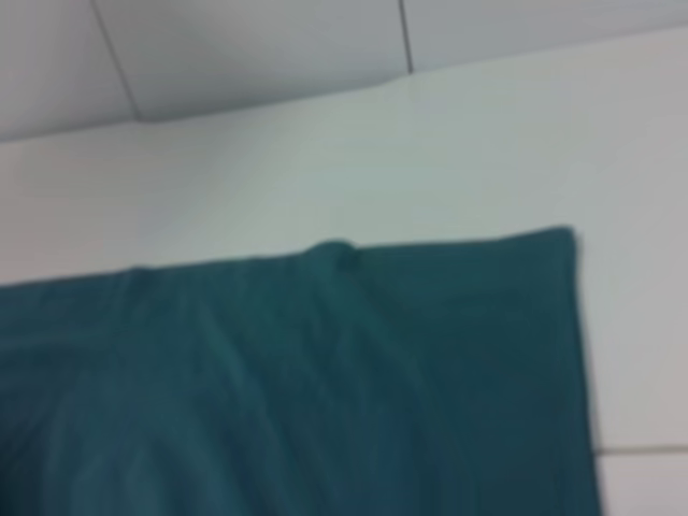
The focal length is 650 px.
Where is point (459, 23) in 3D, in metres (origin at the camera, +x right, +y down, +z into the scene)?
(0.135, -0.292, 0.807)

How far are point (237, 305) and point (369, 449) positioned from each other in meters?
0.188

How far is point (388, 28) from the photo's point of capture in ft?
2.658

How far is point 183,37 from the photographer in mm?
840

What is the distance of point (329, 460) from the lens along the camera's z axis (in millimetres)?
353

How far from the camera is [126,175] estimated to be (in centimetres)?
79.5

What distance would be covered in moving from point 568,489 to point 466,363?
101mm

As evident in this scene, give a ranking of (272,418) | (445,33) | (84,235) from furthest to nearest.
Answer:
(445,33) → (84,235) → (272,418)

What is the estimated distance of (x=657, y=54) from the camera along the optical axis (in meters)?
0.754

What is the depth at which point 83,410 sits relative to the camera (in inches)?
17.11

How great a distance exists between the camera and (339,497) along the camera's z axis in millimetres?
331

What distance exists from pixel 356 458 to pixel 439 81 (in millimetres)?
606

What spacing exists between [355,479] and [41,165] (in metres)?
0.750

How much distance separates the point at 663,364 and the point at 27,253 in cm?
59.1

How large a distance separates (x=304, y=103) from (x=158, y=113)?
0.209m

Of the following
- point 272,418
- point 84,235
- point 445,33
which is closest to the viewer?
point 272,418

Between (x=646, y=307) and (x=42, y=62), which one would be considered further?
(x=42, y=62)

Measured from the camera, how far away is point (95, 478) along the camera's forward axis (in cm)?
38.0

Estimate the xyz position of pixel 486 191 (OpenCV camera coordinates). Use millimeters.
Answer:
(119, -60, 567)

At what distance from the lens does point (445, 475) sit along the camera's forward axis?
1.078 ft

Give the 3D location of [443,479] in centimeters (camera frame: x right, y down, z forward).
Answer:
(4.7, 10.9, 32.7)

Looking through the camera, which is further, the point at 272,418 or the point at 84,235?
the point at 84,235

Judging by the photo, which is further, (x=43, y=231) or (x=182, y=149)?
(x=182, y=149)
